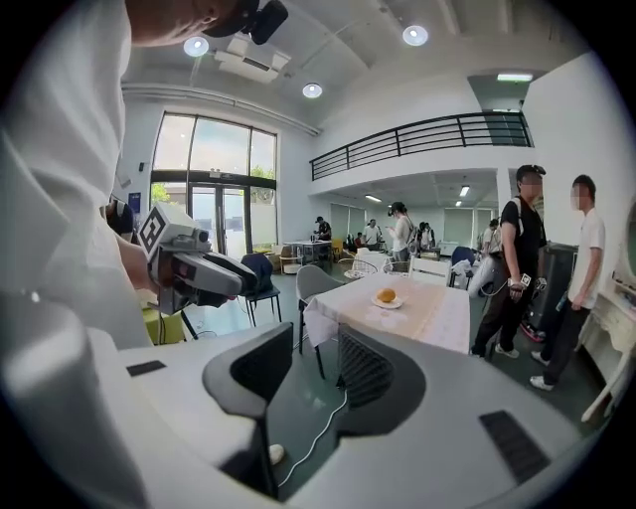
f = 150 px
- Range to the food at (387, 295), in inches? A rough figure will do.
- From the lens, the food at (387, 295) is about 27 in away.
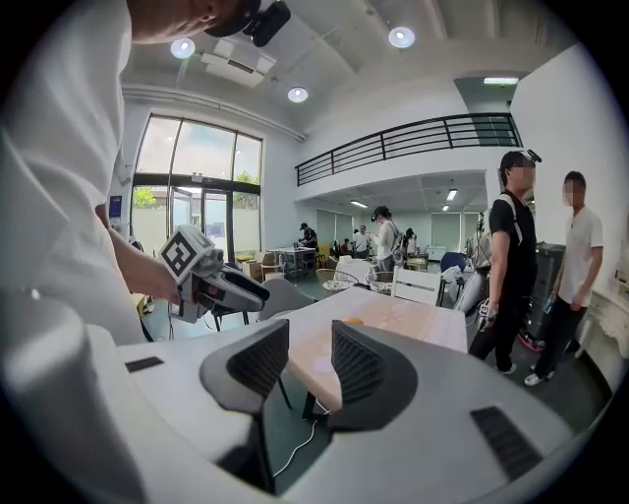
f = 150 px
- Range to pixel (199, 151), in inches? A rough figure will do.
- From the lens, pixel (199, 151) is about 119 in away.
